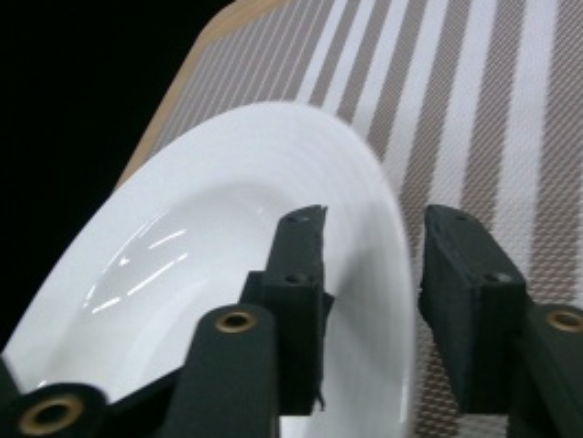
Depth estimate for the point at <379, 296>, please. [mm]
Roughly 92 mm.
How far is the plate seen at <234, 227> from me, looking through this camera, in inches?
Somewhere near 7.4 in.
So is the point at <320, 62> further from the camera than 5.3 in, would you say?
Yes.
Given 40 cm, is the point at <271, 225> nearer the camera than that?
Yes.
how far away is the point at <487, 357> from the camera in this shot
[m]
0.071 m.
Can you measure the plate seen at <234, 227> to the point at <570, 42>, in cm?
Somewhere around 13.1 cm.
